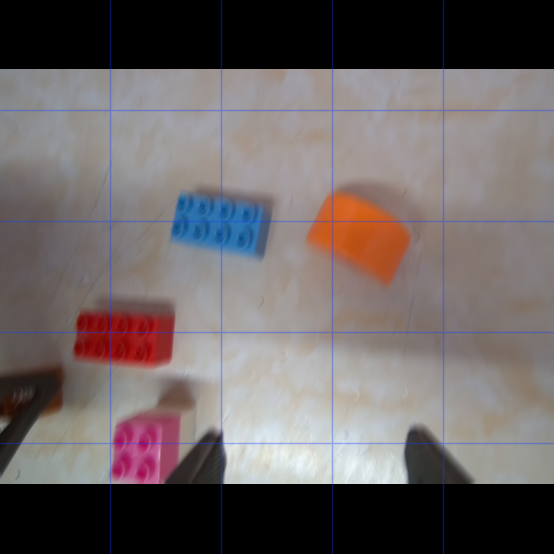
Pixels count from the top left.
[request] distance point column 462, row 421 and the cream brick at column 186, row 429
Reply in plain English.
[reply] Around 18.6 cm, point to point.
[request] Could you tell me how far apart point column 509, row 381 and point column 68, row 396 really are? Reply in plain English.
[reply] Just about 32.4 cm.
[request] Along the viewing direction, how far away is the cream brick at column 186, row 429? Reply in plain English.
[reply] Approximately 20.9 cm.
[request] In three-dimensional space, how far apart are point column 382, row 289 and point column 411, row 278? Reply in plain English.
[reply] About 2.1 cm apart.
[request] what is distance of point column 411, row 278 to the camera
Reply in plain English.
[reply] Somewhere near 19.2 cm.
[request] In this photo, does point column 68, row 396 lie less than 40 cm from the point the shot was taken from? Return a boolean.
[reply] true
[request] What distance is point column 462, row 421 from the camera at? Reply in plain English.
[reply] Looks like 17.3 cm.
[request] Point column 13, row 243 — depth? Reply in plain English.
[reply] I'd say 28.0 cm.
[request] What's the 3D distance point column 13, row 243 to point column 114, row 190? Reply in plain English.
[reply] Somewhere around 10.2 cm.
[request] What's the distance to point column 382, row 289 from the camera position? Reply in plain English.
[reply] Looks like 19.6 cm.
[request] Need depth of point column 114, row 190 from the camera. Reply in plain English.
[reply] It's 26.1 cm away.
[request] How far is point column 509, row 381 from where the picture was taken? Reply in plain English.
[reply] Maybe 16.9 cm.
